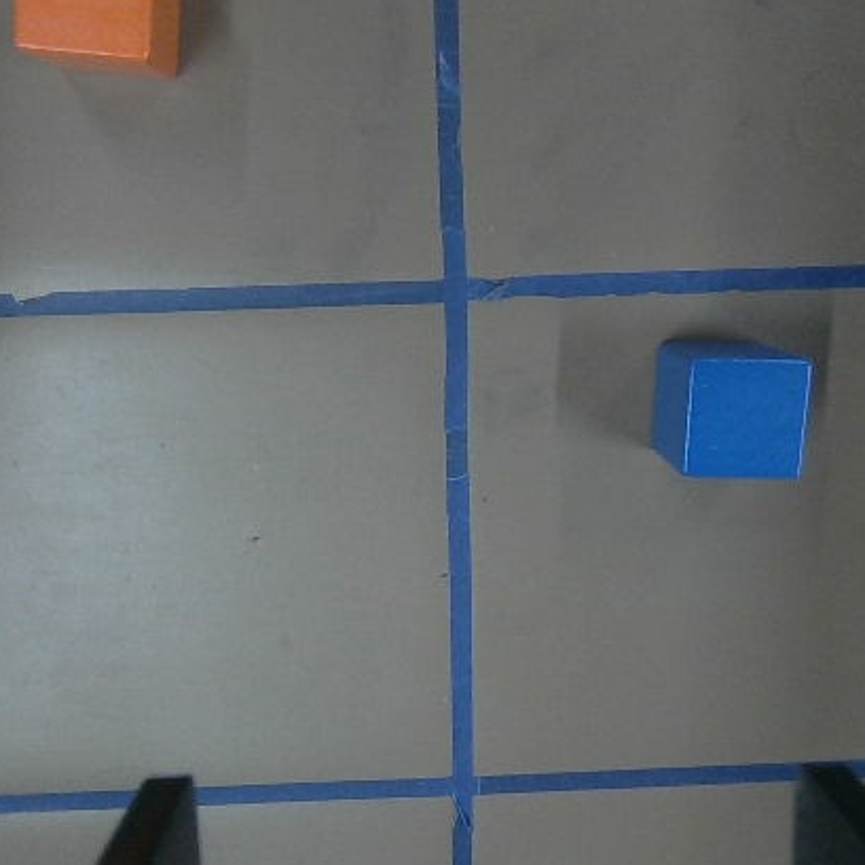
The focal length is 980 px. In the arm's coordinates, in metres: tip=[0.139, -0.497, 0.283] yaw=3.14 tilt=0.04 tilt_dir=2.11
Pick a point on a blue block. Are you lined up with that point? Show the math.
Blue block: pixel (730, 415)
Where the gripper would land: (430, 472)
Error right in the image ≈ 0.118 m
Error up in the image ≈ 0.029 m
Image right, in the arm's axes = (cos(yaw), sin(yaw)) = (cos(3.14), sin(3.14)) = (-1.000, 0.002)
Image up, in the arm's axes = (-sin(yaw), cos(yaw)) = (-0.002, -1.000)
Move = error right · image right + error up · image up = 0.118 · (-1.000, 0.002) + 0.029 · (-0.002, -1.000) = (-0.118, -0.029) m
Goal = tip + move = (0.139, -0.497) + (-0.118, -0.029) = (0.021, -0.526) m
Length of the move = √((-0.118)² + (-0.029)²) = 0.122 m
Lined up (within 0.02 m)? 0.122 ≥ 0.02, so no
